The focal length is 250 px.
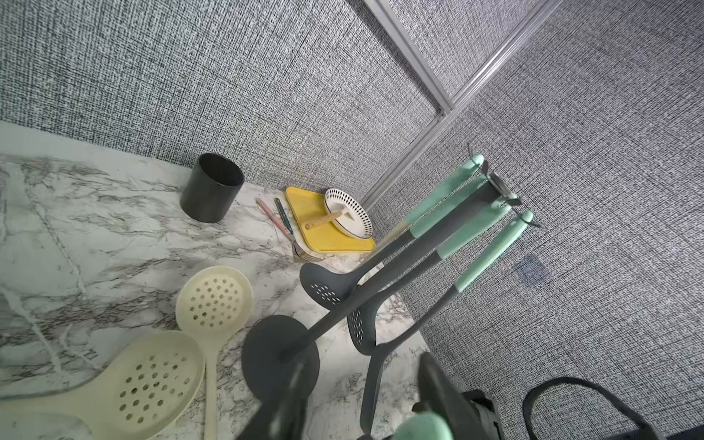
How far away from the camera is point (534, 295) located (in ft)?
2.07

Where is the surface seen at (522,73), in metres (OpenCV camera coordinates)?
(0.458, -0.398, 0.693)

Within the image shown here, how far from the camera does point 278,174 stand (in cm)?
68.2

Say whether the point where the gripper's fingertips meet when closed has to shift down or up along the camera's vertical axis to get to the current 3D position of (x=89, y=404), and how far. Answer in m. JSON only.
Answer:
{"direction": "down", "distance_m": 0.115}

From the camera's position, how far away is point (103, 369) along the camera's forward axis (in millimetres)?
267

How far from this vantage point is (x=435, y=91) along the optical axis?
2.272ft

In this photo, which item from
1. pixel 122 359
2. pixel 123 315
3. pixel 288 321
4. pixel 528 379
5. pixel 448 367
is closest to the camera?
pixel 122 359

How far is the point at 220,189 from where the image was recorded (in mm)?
424

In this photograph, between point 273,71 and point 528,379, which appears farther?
point 528,379

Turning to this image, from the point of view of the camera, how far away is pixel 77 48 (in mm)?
363

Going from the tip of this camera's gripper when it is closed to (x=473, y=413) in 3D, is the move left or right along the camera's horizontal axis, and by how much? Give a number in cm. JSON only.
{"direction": "right", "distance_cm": 3.9}

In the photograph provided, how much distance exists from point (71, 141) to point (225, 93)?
24.5 cm

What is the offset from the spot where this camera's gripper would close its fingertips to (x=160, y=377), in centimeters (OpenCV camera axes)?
(-22.5, 11.1, 18.1)

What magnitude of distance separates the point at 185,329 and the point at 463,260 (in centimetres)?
68.5

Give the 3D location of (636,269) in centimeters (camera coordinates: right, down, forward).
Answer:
(59.6, 9.0, 52.8)

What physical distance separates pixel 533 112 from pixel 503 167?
15.2cm

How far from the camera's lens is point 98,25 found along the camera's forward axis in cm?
35.8

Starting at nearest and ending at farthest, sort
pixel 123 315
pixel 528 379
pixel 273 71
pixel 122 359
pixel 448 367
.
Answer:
pixel 122 359 < pixel 123 315 < pixel 273 71 < pixel 528 379 < pixel 448 367

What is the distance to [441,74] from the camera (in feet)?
2.28

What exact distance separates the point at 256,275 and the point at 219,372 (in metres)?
0.41

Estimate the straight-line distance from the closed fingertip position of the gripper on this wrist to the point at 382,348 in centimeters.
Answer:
23.1

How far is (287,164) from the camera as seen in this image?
26.55 inches

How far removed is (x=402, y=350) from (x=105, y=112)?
2.448ft

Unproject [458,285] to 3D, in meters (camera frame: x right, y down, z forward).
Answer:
(0.105, 0.061, 0.263)

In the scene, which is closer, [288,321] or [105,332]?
[105,332]

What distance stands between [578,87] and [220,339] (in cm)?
92.6

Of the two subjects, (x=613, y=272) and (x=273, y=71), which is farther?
(x=613, y=272)
